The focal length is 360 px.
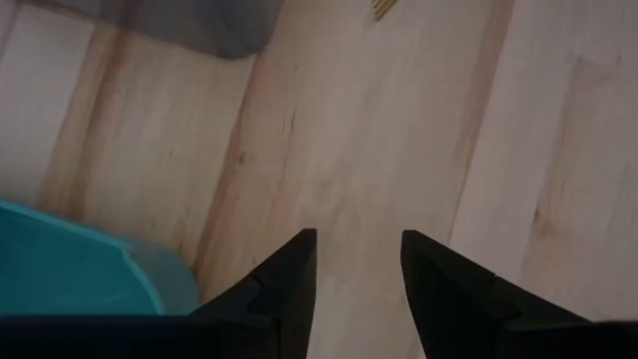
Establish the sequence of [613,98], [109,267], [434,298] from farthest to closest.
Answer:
[613,98]
[109,267]
[434,298]

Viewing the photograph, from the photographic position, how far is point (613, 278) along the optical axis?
20.9cm

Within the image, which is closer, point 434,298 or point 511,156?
point 434,298

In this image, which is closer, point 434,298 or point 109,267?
point 434,298

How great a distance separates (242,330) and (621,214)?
25.7 centimetres

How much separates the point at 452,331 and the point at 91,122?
0.210 m

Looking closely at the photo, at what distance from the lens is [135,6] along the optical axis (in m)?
0.208

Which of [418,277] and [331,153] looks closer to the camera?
[418,277]

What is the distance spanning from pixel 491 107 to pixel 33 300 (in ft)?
0.907

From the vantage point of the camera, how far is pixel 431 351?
82 mm

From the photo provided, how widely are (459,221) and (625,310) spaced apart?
11.6cm

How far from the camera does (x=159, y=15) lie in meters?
0.208

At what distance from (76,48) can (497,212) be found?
256 mm

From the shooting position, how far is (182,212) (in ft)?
0.662

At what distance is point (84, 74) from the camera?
0.670 ft

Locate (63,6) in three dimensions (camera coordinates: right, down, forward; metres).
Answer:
(-0.141, -0.096, 0.206)

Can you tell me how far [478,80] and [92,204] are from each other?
9.07 inches

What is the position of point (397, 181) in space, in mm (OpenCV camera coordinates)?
(45, 1, 208)

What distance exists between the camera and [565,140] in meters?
0.213

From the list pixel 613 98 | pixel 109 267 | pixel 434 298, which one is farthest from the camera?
pixel 613 98

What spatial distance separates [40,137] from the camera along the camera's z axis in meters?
0.201

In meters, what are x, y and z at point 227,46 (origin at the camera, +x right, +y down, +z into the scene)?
(-0.049, -0.071, 0.198)

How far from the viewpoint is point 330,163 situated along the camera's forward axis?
207mm
